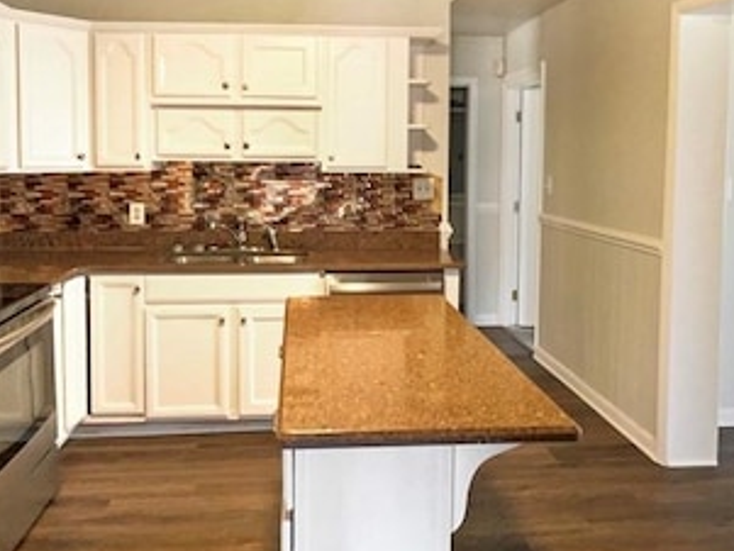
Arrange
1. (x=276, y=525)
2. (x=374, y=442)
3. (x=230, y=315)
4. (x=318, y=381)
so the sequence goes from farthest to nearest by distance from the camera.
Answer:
(x=230, y=315), (x=276, y=525), (x=318, y=381), (x=374, y=442)

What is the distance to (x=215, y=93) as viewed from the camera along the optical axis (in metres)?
5.82

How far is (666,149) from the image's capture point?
4.97 metres

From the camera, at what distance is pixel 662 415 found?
4.99 metres

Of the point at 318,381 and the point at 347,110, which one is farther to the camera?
the point at 347,110

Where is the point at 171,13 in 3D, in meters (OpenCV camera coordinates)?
(-0.98, -1.33, 6.24)

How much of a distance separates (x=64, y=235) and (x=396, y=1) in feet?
6.77

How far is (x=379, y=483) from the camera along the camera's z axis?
2174mm

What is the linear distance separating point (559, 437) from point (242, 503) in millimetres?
2763

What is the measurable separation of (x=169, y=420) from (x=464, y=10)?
325cm

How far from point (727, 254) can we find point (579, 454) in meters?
1.36

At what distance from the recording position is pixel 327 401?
228cm

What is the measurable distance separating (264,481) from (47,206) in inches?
82.9

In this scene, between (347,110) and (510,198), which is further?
(510,198)

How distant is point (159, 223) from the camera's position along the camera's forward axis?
6.19 metres

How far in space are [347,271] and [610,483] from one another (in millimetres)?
1577

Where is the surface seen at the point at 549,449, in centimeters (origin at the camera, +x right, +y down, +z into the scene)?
(84, 80, 531)

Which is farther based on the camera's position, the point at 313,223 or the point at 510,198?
the point at 510,198

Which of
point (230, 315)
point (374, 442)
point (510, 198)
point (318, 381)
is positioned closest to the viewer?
point (374, 442)

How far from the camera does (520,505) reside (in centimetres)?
443

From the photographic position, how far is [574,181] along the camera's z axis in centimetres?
669

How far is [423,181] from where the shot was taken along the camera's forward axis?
6.22m

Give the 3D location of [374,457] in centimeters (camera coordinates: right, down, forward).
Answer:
(1, 34, 217)
